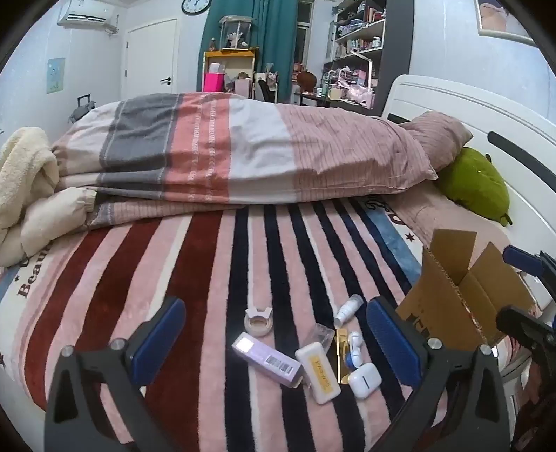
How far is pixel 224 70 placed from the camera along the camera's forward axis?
214.2cm

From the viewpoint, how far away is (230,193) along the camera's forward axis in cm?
50.9

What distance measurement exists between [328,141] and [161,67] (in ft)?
9.96

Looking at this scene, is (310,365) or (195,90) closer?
(310,365)

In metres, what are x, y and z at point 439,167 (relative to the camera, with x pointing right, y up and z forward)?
(0.539, 0.202, 0.553)

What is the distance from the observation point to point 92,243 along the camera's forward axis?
1.190 ft

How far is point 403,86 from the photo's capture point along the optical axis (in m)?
1.03

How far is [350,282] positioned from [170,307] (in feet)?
1.17

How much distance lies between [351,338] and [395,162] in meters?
0.51

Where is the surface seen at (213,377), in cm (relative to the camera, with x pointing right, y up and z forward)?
(-8.3, -19.3, 21.7)

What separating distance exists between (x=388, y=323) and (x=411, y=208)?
610 mm

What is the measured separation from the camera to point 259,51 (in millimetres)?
2032

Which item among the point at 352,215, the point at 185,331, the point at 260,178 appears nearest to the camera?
the point at 185,331

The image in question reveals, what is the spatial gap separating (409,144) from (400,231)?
0.26 meters

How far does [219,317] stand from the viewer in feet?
0.97

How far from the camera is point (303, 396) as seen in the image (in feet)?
0.69

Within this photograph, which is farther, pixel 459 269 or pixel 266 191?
pixel 266 191

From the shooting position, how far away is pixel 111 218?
407 mm

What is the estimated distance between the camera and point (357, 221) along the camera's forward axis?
22.34 inches

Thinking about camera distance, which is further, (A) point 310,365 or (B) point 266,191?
(B) point 266,191

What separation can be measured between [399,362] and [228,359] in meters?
0.25

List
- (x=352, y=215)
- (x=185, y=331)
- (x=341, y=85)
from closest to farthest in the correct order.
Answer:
1. (x=185, y=331)
2. (x=352, y=215)
3. (x=341, y=85)

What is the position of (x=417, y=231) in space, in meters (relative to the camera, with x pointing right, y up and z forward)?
(0.401, -0.013, 0.524)
